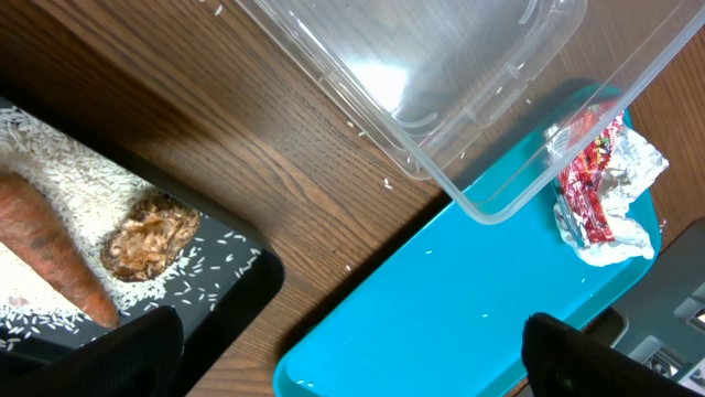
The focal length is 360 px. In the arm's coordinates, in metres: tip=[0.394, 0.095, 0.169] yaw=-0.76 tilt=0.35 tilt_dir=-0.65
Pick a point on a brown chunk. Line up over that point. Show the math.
Brown chunk: at (155, 233)
Spot straight below the gripper: (266, 150)
Offset right in the image ≈ -0.073 m
Offset up in the image ≈ -0.039 m
Image right, in the arm's axes = (cos(yaw), sin(yaw)) = (cos(-0.76), sin(-0.76)) = (0.725, -0.689)
Image up, in the arm's axes = (-sin(yaw), cos(yaw)) = (0.689, 0.725)
Move = offset right × image right + offset up × image up = -0.073 × (0.725, -0.689) + (-0.039) × (0.689, 0.725) = (-0.080, 0.022) m
New position = tip + move = (0.394, 0.095) + (-0.080, 0.022) = (0.314, 0.117) m
Distance to move = √((-0.080)² + 0.022²) = 0.083 m
Already lined up (within 0.02 m)? 0.083 ≥ 0.02, so no
